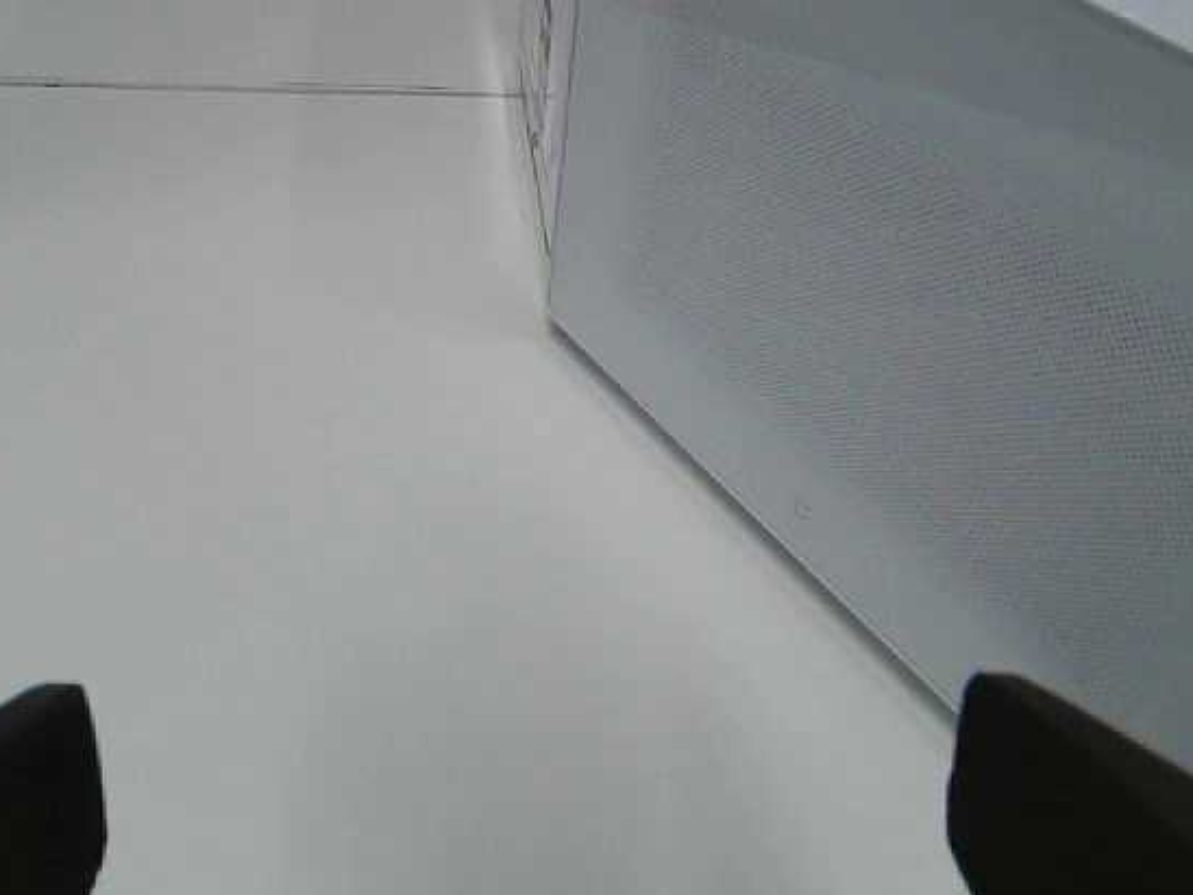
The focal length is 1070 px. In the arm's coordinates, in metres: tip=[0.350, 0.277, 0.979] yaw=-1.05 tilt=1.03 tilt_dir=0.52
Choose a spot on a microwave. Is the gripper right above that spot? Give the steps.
Microwave: pixel (893, 251)
Going straight down, the gripper lands: below the picture
Error right in the picture ≈ 0.119 m
Error up in the picture ≈ 0.217 m
Picture right, in the arm's axes = (cos(yaw), sin(yaw)) = (cos(-1.05), sin(-1.05)) = (0.498, -0.867)
Picture up, in the arm's axes = (-sin(yaw), cos(yaw)) = (0.867, 0.498)
Move = error right × picture right + error up × picture up = 0.119 × (0.498, -0.867) + 0.217 × (0.867, 0.498) = (0.247, 0.005) m
New position = tip + move = (0.350, 0.277) + (0.247, 0.005) = (0.597, 0.282) m
Distance to move = √(0.247² + 0.005²) = 0.247 m
Lined up (within 0.02 m)? 0.247 ≥ 0.02, so no
